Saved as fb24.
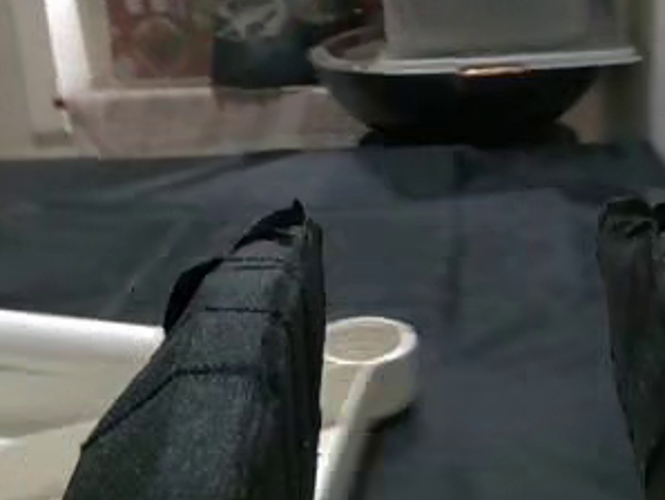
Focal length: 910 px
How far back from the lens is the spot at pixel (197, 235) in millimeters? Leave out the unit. 868
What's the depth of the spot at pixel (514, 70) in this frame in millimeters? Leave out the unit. 919
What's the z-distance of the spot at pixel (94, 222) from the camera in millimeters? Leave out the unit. 930
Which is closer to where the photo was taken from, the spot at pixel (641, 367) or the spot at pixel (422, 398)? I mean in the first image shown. spot at pixel (641, 367)
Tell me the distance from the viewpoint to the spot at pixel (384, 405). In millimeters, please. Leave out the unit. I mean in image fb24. 516
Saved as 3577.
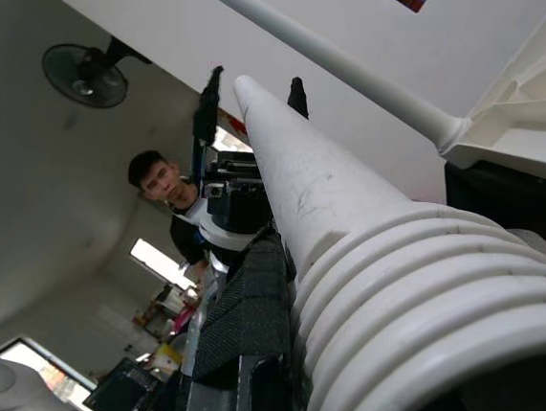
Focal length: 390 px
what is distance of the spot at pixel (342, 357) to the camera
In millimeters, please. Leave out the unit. 66
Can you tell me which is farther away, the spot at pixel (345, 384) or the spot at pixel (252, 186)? spot at pixel (252, 186)
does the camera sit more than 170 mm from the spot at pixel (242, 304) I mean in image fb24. No.
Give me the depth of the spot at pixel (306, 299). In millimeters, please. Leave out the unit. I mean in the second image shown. 77
